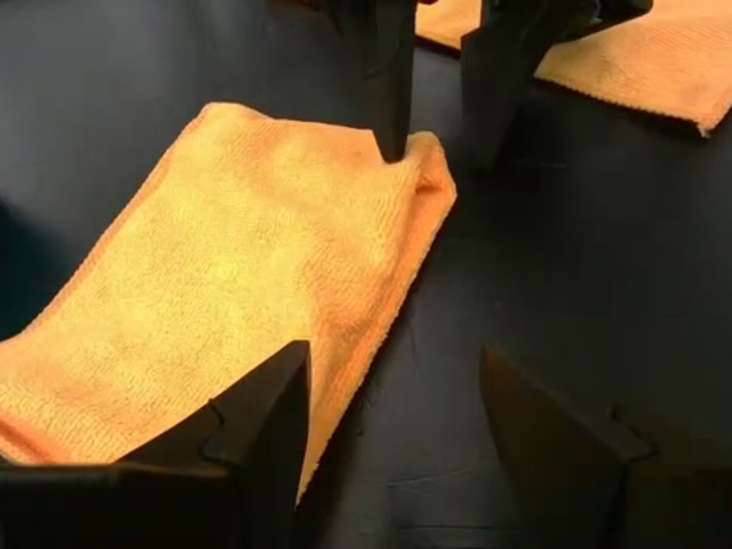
How far away does the spot at pixel (121, 339) sit from the point where this was shot? -> about 19.5cm
the spot at pixel (432, 362) further than 7cm from cam -> yes
does the spot at pixel (719, 147) sit closer to the lens than the spot at pixel (583, 93) does -> yes
how far is it the spot at pixel (305, 372) to the spot at pixel (432, 362) -> about 9.7cm
